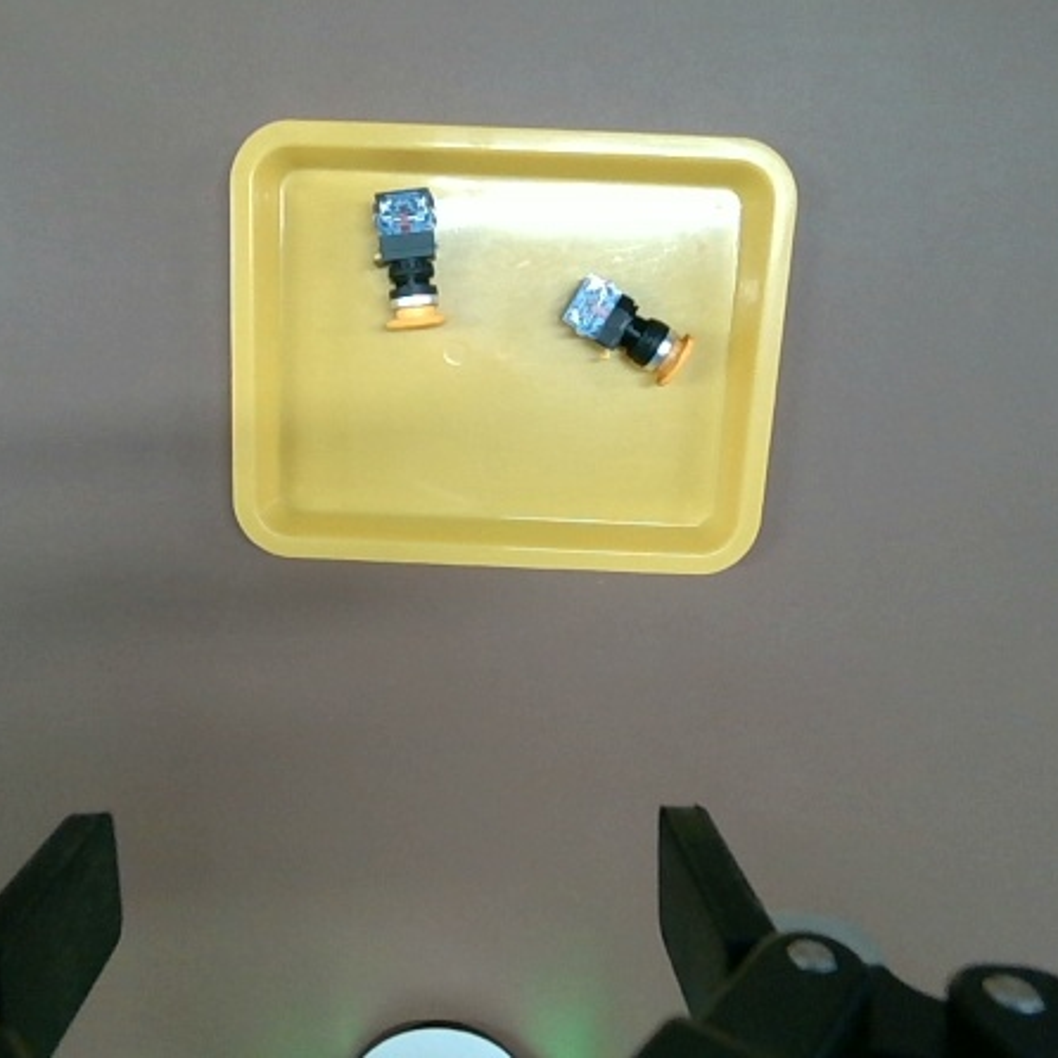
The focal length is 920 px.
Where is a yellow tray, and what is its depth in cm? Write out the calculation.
Position in the image: (482, 440)
Endpoints: (234, 336), (777, 358)
Size in pixels = sqrt((777 - 234)^2 + (358 - 336)^2) = 543 px
Actual size ≈ 32.9 cm
Depth = focal length * actual size / size in pixels = 920 * 32.9 / 543 = 55.7 cm
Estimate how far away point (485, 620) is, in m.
0.618
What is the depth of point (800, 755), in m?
0.632
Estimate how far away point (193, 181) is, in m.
0.563
